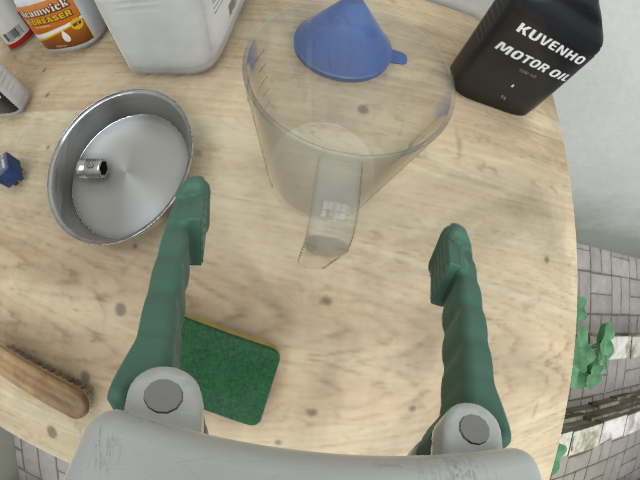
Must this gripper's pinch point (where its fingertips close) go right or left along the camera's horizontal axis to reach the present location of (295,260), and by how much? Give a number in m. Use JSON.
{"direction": "left", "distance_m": 0.024}

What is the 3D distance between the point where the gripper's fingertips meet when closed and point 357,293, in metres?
0.121

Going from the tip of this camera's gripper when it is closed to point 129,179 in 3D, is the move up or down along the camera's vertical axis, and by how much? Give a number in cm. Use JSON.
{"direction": "up", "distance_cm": 4.7}

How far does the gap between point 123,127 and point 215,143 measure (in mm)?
100

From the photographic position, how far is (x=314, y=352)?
26.7 centimetres

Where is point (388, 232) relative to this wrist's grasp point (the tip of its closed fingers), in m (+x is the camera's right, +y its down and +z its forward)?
(0.059, 0.002, 0.119)

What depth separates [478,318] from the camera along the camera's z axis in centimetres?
11.2

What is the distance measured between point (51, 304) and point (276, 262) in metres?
0.232

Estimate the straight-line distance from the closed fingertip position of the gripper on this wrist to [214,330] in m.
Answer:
0.124

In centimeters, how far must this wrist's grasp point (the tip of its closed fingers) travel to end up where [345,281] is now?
11.6

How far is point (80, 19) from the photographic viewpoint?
0.258 m

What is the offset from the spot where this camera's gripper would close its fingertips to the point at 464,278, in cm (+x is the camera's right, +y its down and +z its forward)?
(6.1, 2.6, -4.0)

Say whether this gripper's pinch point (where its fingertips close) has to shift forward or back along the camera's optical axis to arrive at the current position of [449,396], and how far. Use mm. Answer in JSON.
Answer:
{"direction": "back", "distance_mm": 82}

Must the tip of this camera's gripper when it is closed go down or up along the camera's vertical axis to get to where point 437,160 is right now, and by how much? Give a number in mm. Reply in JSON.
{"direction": "up", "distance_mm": 73}

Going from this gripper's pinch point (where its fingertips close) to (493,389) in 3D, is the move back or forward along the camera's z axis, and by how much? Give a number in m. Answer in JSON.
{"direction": "back", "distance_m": 0.093}

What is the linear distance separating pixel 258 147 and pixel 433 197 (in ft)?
0.574

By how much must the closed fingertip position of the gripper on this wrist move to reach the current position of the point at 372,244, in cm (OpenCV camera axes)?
(4.4, 1.3, 11.5)

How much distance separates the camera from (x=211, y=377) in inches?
8.79

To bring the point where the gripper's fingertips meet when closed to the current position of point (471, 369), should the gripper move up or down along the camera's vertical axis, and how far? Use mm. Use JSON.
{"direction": "down", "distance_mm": 49}

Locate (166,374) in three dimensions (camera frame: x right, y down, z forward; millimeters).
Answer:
(-36, 32, 68)
